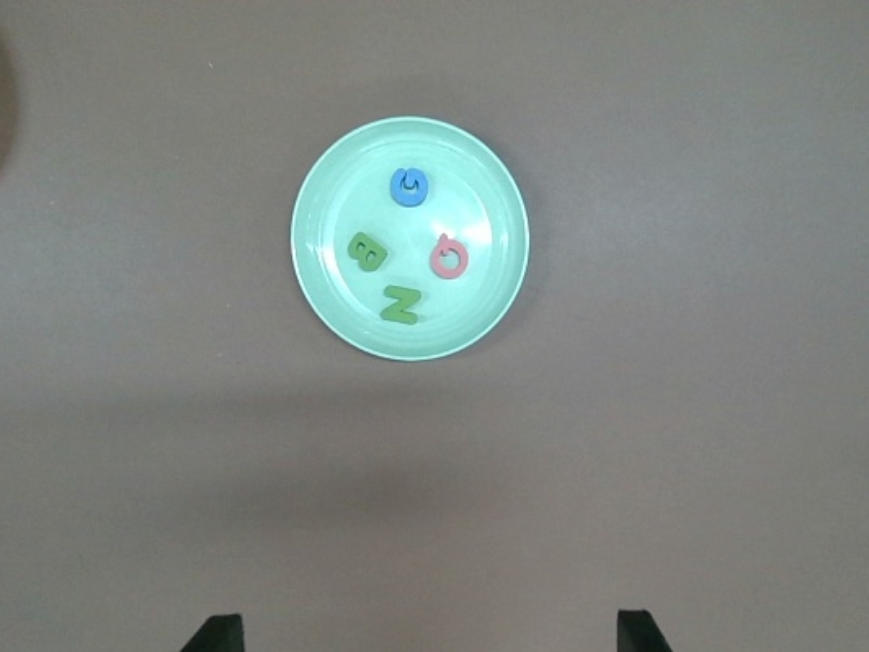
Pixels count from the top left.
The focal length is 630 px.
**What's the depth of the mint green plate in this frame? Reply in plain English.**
It's about 53.4 cm away.

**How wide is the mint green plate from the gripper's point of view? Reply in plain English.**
20.0 cm, roughly.

